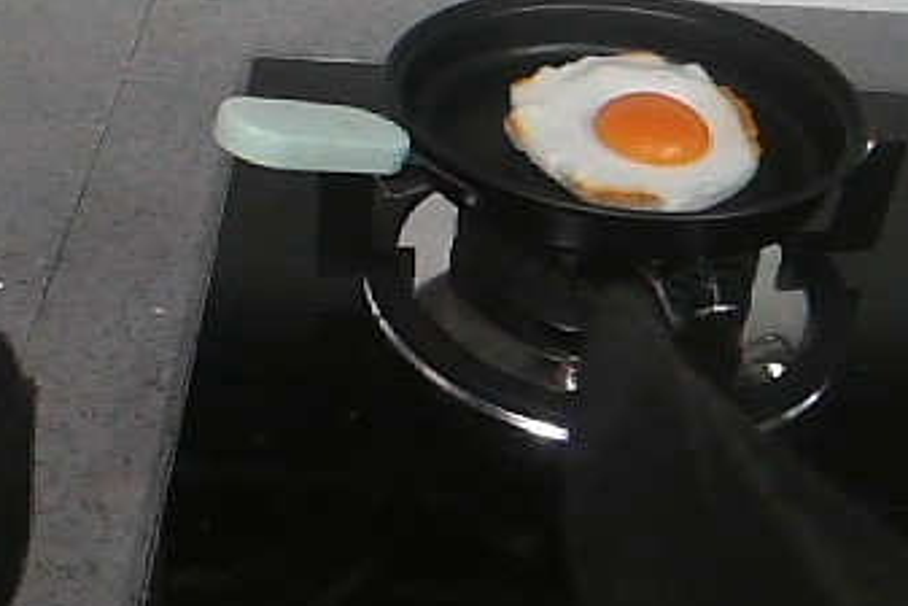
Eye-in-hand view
Of the pan handle at (265,130) and the black frying pan at (456,63), which one is farther from the camera?
1. the black frying pan 2. the pan handle
1

How big is the pan handle at (265,130) along its longest side?
1. 0.041 m 2. 0.061 m
2

At what distance from the camera does the fried egg at (637,130) appear?
1. 0.927 m 2. 3.743 m 3. 1.862 m 4. 0.461 m
4

How distant is the black frying pan at (456,63) from the fried egg at (637,130)?
1. 0.040 m 2. 0.077 m
2

